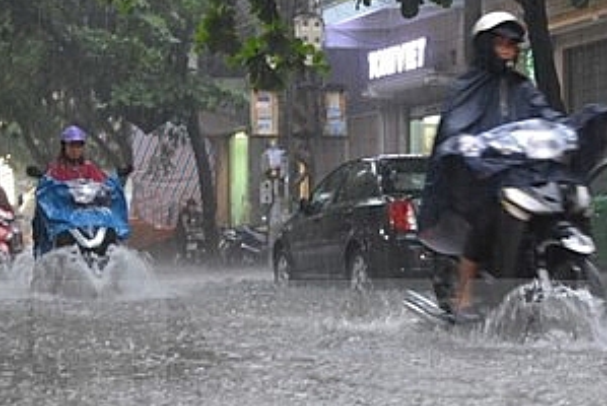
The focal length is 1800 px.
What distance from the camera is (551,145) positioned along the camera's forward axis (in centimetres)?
953

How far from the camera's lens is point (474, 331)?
10025 mm

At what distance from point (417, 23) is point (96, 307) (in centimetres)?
2176

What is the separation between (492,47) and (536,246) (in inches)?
44.8

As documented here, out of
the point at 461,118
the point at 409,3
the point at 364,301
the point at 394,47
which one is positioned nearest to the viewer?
the point at 461,118

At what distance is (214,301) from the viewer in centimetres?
1544

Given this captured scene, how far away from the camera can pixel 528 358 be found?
28.1 feet

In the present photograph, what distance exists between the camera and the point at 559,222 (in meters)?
9.48

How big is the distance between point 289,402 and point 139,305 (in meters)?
7.62

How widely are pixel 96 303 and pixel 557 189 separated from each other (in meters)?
6.27

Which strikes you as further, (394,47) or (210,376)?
(394,47)

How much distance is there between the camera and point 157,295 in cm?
1657

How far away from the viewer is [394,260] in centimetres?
1827

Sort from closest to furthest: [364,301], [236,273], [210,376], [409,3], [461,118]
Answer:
1. [210,376]
2. [461,118]
3. [364,301]
4. [409,3]
5. [236,273]

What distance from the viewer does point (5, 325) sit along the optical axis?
1205 centimetres

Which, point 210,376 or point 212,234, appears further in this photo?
point 212,234

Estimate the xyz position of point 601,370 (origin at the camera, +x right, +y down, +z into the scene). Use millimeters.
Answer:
(1321, 741, 7976)

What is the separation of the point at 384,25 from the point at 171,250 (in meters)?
6.82

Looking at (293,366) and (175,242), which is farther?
(175,242)

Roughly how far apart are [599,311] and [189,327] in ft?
10.0

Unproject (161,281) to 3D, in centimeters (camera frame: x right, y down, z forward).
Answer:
(-172, 95, 2183)

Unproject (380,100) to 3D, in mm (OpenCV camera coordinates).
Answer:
(1600, -2127, 37395)

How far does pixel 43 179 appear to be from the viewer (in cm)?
1668
